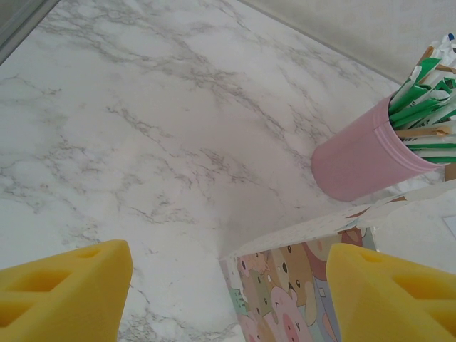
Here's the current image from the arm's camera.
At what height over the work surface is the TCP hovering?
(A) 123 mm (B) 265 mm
B
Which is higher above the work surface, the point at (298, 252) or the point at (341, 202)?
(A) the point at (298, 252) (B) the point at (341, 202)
A
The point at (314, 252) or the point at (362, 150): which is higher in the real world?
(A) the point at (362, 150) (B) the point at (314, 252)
B
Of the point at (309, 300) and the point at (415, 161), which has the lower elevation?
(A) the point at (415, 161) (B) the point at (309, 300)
A
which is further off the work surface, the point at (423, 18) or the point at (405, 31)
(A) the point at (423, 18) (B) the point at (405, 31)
A
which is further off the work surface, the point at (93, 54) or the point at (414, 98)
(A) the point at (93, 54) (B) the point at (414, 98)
B
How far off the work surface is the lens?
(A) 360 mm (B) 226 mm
A
